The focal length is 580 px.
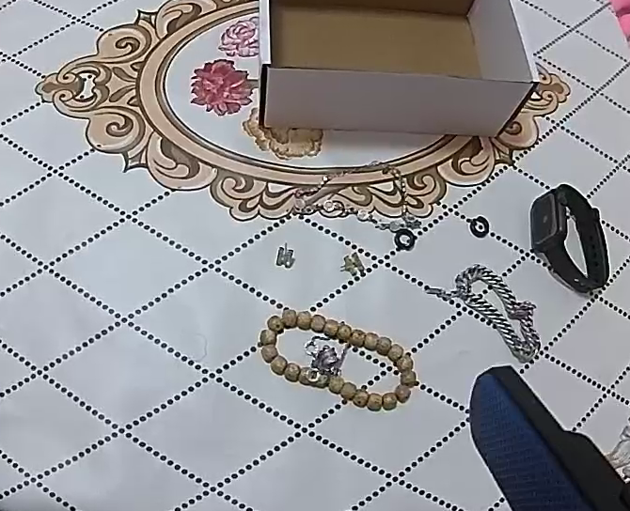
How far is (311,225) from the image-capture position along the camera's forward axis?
1.194 ft

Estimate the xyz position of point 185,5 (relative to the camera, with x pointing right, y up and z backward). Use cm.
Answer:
(-9.7, 19.4, -40.8)

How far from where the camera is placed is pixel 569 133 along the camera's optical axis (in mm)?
413

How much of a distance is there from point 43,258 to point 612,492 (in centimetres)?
33.9

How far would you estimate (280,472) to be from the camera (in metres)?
0.315

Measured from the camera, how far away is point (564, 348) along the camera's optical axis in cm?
36.0

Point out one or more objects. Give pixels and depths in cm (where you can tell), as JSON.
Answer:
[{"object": "wooden bead bracelet", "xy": [338, 359]}, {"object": "thin necklace", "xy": [357, 194]}, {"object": "black smart band", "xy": [569, 237]}, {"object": "silver chain bracelet", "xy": [498, 307]}, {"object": "empty cardboard box", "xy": [390, 35], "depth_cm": 41.7}, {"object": "patterned table", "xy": [132, 317], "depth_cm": 33.1}]

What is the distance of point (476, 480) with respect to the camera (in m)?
0.327

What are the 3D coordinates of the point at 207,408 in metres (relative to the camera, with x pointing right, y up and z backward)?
(-0.060, -0.089, -0.321)

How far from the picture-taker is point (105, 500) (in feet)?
0.968

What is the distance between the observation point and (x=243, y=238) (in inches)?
14.00

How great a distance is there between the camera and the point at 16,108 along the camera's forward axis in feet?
1.182

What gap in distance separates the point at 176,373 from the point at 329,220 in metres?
0.134

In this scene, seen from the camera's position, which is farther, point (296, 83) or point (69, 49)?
point (69, 49)

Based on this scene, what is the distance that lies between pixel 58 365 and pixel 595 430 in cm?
34.7

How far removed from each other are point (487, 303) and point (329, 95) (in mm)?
166

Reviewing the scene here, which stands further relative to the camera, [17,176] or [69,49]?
[69,49]

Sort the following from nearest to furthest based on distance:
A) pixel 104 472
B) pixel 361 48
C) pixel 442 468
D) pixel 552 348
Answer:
pixel 104 472, pixel 442 468, pixel 552 348, pixel 361 48
